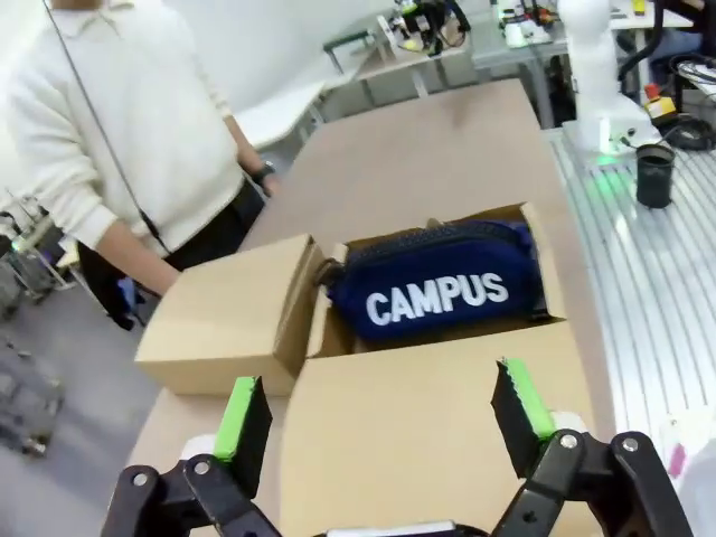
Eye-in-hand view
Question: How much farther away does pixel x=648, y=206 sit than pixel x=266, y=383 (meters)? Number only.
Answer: 0.186

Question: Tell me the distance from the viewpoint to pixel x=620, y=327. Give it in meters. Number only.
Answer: 0.505

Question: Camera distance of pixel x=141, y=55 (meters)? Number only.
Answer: 0.612

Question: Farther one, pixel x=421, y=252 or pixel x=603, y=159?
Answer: pixel x=603, y=159

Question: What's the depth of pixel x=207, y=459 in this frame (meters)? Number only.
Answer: 0.090

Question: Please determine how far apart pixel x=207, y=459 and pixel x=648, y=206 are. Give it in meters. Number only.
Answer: 0.832

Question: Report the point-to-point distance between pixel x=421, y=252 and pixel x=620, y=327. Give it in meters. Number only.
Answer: 0.353

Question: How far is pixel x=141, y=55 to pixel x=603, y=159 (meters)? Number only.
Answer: 0.980

